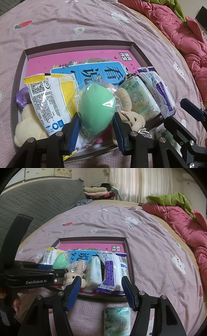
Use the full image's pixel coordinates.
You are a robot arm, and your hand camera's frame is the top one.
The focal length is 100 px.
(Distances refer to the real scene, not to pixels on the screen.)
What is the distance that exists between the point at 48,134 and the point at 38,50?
192 millimetres

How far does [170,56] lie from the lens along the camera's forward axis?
0.372 metres

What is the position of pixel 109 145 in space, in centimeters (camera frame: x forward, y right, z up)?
(13.4, 1.1, -9.7)

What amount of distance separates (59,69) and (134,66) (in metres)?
0.187

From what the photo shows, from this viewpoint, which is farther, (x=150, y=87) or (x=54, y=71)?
(x=54, y=71)

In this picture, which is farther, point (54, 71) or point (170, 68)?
point (170, 68)

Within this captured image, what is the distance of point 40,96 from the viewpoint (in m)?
0.095

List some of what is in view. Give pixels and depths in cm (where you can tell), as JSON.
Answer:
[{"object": "small bunny plush", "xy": [134, 118], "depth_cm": 11.9}, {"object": "green tissue pack", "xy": [140, 99], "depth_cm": 14.8}, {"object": "cream plush", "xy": [29, 125], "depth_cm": 8.8}, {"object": "pink quilt", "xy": [195, 41]}, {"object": "lilac bedspread", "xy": [66, 17], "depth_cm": 29.0}, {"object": "shallow purple box", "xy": [72, 45], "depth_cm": 21.8}]

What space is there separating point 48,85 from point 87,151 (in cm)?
10.8

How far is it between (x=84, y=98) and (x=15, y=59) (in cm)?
22.5

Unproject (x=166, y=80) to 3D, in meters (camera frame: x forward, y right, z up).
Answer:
(0.271, 0.201, 0.015)

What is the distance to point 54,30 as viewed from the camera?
0.250 metres

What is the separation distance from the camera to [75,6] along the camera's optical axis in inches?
14.63

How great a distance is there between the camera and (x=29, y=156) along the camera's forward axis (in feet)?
0.128

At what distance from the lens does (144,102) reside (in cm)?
14.4

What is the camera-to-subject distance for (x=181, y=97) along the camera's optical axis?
0.265m

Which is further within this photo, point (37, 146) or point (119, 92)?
point (119, 92)

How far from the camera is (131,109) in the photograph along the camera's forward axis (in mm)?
153
